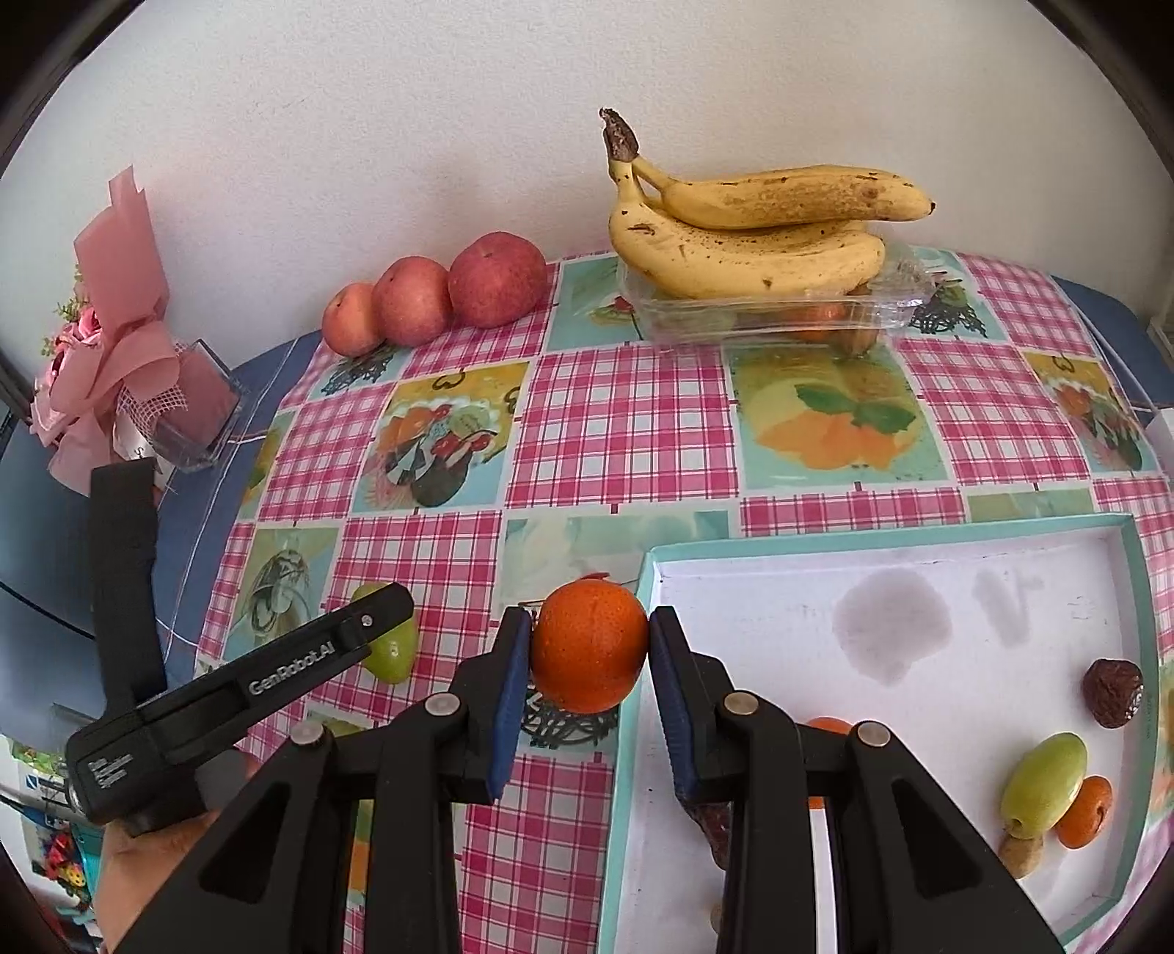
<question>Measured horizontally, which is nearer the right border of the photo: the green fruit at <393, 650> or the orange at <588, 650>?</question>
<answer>The orange</answer>
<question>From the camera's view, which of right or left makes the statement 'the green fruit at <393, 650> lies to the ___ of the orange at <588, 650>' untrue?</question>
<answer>Right</answer>
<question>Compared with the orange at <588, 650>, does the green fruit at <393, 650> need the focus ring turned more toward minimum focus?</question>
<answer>No</answer>
